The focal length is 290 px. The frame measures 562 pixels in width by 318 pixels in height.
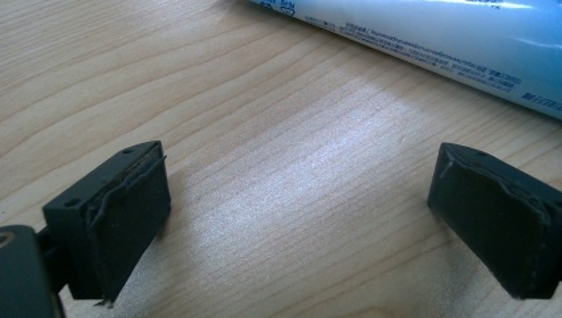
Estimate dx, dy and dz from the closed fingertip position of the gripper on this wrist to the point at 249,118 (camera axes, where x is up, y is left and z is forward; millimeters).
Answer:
(23, 23, 2)

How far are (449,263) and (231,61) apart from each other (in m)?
0.114

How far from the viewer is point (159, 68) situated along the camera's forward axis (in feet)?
0.404

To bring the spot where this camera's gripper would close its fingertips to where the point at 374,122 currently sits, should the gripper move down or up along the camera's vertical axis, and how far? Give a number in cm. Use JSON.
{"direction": "up", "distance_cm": 2.1}

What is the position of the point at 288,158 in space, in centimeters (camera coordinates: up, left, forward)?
(0.0, -0.3, 10.8)

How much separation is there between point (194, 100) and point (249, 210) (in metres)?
0.051

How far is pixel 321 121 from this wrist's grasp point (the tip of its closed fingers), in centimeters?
2.2

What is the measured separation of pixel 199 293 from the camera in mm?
89

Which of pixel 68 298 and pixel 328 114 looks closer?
pixel 68 298

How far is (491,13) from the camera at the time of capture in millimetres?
98

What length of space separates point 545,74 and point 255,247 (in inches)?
4.58

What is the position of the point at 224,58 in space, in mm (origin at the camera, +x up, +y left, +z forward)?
(44, 24, 126)

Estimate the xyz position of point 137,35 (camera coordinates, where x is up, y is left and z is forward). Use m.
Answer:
(0.056, 0.065, 0.130)

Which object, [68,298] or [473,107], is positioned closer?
[68,298]

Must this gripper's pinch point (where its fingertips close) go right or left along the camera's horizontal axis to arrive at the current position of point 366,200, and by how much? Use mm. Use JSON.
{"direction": "right", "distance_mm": 20}

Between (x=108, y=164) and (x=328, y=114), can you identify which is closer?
(x=108, y=164)

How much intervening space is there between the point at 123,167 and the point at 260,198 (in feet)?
0.150

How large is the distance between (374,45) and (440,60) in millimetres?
27

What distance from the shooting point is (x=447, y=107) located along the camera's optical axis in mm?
119

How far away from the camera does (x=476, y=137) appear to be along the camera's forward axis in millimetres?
114

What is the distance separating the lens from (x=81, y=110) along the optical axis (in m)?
0.114

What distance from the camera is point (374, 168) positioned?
0.352 feet

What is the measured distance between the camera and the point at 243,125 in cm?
11.3

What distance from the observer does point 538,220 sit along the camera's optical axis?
5.3 cm

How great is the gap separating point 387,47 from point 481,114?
4.8 cm
